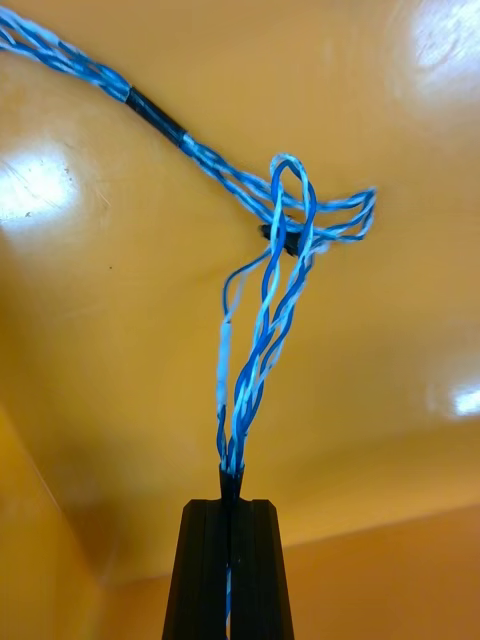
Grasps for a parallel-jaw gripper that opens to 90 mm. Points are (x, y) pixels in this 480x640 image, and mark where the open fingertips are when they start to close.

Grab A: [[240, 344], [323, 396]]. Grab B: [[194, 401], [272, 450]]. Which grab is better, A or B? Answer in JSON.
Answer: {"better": "B", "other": "misses"}

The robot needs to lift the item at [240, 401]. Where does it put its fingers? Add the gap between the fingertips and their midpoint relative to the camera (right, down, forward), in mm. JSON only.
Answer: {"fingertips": [[227, 473], [256, 363]], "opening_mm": 50, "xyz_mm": [4, 39, 150]}

